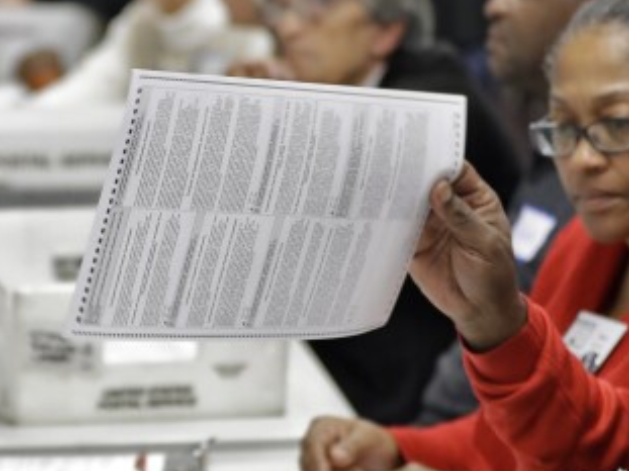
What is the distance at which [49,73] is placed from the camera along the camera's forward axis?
5.48 m

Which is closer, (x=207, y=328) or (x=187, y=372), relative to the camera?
(x=207, y=328)

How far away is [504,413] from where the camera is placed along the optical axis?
2.23m

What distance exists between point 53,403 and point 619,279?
74cm

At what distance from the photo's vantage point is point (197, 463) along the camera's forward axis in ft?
7.86

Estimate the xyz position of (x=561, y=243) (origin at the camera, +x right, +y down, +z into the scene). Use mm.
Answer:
(319, 10, 2881)

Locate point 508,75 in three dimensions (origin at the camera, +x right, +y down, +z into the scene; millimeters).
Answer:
(307, -253, 3500)

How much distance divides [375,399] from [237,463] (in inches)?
28.8

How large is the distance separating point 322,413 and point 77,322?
1.12m

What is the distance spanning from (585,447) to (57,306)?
808 mm

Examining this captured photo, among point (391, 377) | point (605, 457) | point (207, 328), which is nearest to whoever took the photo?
point (207, 328)

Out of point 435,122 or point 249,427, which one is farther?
point 249,427

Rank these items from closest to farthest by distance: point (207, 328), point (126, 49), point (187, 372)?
point (207, 328)
point (187, 372)
point (126, 49)

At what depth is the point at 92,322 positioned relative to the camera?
187 centimetres

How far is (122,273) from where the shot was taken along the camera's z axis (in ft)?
6.11

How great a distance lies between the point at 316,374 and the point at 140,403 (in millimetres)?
369

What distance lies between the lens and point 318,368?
3.21 metres

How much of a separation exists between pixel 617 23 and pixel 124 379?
0.78 metres

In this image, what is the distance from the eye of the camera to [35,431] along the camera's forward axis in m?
2.84

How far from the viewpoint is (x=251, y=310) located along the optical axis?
6.36 feet

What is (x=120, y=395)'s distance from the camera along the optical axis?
9.43ft

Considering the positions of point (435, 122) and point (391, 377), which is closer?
point (435, 122)

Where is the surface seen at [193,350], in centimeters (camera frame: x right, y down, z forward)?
(-16, 15, 287)
